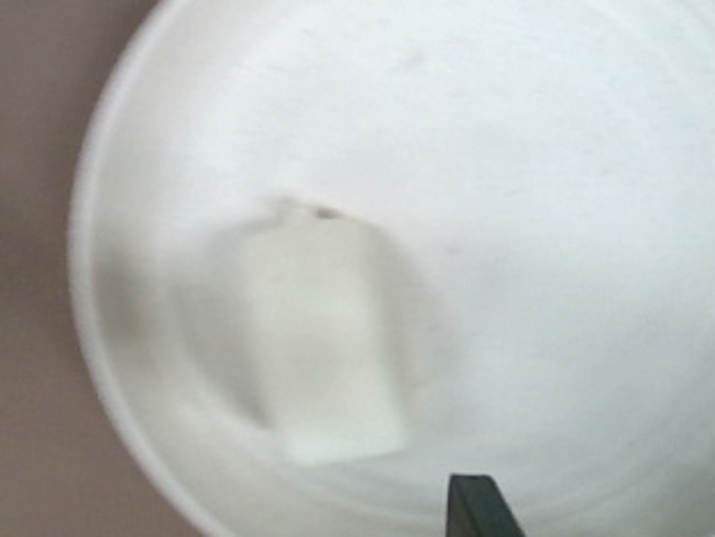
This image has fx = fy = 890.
(1) What depth would a depth sensor at the camera report for the plate at (606, 209), in m? Reply in plain English.
Solution: The plate at (606, 209) lies at roughly 0.247 m from the camera.
(2) How far into the scene is the bun at (318, 346), counting from the camera, in m? Reply in plain English.
Solution: The estimated depth of the bun at (318, 346) from the camera is 0.246 m.
(3) Can you measure the plate at (606, 209) to the bun at (318, 346), in m? Reply in plain English.
Solution: The 3D distance between the plate at (606, 209) and the bun at (318, 346) comes to 0.086 m.
